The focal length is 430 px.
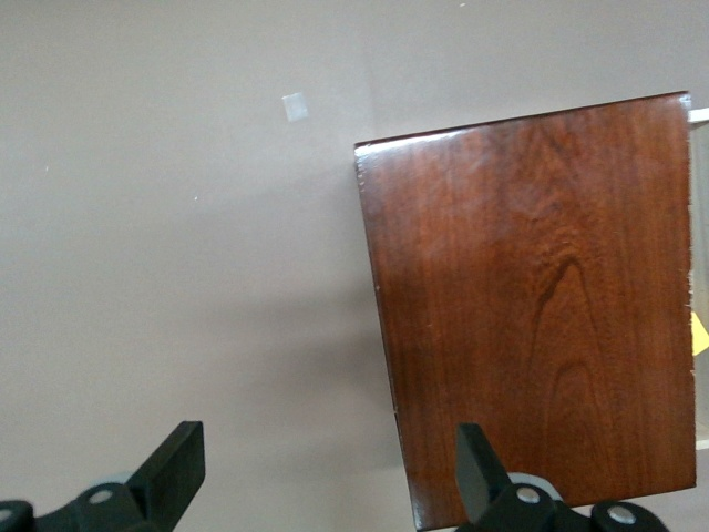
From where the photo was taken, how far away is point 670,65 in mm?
517

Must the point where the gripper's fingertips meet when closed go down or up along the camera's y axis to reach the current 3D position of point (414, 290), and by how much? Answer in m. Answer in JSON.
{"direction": "up", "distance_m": 0.046}

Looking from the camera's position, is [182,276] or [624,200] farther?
[182,276]

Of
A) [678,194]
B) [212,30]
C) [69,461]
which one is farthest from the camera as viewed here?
[69,461]

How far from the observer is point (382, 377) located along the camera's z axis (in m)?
0.579

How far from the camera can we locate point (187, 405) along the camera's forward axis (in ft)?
1.907

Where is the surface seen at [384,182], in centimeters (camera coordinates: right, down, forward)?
(2.1, -6.8, 33.0)

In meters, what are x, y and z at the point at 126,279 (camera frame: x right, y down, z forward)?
(-0.298, 0.012, 0.551)

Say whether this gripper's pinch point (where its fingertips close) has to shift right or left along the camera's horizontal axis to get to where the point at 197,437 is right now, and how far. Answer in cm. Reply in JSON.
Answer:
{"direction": "left", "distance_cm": 4.5}

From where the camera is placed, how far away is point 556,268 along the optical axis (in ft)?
1.131

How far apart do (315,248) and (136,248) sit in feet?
0.746

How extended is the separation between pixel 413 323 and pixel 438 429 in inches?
3.86

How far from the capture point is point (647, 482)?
0.382 m

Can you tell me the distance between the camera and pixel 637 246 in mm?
343

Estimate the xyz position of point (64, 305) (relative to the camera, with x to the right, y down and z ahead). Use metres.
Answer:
(-0.382, 0.045, 0.555)

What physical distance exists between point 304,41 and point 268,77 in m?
0.059

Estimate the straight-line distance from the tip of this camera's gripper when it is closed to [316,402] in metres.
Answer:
0.438

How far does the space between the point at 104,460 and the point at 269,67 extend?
571 millimetres

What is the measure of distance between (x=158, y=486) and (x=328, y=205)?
1.459 ft

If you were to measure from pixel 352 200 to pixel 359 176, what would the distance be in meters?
0.210

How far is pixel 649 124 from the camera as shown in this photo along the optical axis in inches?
12.86

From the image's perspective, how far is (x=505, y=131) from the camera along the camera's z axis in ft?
1.068

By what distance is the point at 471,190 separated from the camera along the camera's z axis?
13.08 inches

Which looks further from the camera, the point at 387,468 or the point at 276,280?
the point at 387,468

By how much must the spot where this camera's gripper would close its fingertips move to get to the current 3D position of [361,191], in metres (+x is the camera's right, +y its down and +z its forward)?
(0.013, -0.124, 0.168)

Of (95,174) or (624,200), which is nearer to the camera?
(624,200)

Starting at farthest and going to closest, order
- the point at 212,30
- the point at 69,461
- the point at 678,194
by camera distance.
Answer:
the point at 69,461, the point at 212,30, the point at 678,194
